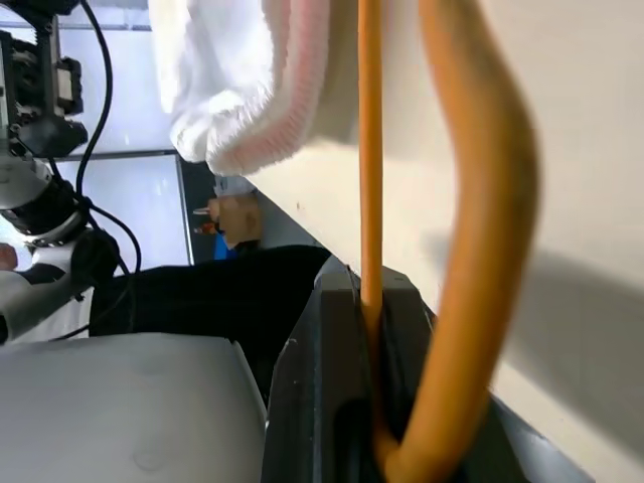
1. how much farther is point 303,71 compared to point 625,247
6.1 cm.
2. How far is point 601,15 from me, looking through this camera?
6.9 cm.
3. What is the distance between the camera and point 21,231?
37.8 cm.
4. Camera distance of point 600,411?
8.8 cm.
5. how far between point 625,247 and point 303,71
10.6 cm.
